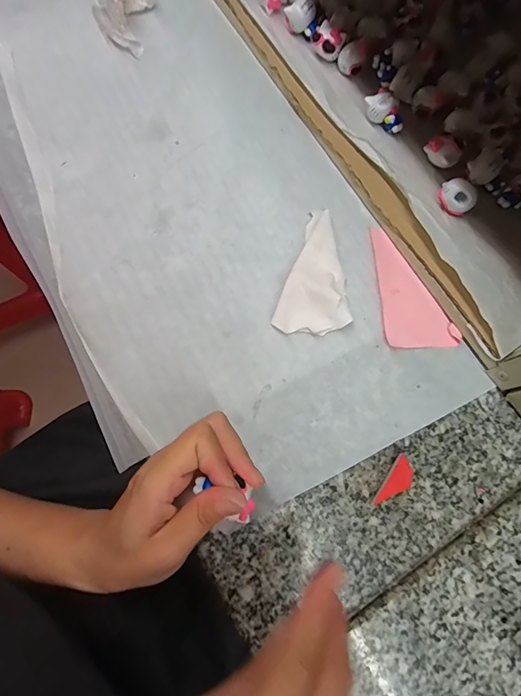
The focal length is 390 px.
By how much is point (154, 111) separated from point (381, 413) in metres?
0.307

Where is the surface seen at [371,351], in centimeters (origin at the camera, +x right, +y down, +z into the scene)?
(8.2, 0.2, 28.9)

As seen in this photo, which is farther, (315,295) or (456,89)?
(456,89)

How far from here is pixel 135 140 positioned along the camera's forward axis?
32.7 cm

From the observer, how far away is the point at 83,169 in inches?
12.54

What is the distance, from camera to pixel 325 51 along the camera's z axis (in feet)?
1.086

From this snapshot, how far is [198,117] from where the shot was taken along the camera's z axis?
0.335 meters

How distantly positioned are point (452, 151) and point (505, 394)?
0.611 feet

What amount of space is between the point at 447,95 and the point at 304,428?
29.3cm

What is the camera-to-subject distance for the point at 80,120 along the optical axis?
329 millimetres

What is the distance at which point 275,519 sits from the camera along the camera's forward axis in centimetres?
25.9

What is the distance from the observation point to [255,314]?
292 mm

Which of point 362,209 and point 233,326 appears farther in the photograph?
point 362,209

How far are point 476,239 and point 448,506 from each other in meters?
0.195

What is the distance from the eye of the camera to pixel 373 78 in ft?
1.099

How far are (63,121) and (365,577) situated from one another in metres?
0.416

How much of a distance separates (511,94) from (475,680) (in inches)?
16.67

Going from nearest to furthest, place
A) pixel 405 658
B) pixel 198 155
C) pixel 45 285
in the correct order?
1. pixel 405 658
2. pixel 45 285
3. pixel 198 155

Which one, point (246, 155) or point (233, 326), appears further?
point (246, 155)

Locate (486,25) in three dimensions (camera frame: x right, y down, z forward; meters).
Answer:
(0.198, -0.283, 0.345)

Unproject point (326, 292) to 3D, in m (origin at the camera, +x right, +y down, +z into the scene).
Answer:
(0.048, -0.040, 0.285)

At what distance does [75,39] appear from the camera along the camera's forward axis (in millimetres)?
351

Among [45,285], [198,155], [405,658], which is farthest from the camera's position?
[198,155]
